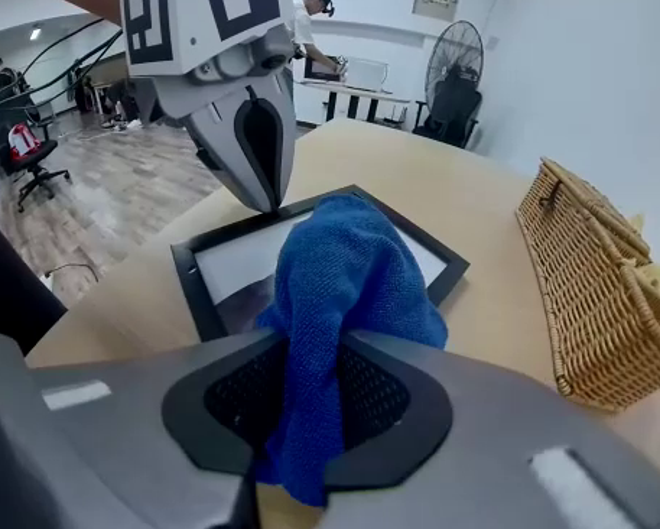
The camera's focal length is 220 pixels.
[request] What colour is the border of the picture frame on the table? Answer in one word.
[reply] Black
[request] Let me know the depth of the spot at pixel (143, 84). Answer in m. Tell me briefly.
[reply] About 0.070 metres.
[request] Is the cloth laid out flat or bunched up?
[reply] Bunched up
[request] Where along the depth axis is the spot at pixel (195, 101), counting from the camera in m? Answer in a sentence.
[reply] The depth is 0.092 metres.
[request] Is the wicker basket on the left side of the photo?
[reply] No, it's on the right.
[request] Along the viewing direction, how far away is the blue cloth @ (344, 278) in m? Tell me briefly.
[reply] Roughly 0.101 metres from the viewpoint.
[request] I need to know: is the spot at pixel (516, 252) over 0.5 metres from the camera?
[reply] no
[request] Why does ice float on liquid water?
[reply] Ice floats because it is less dense than liquid water.
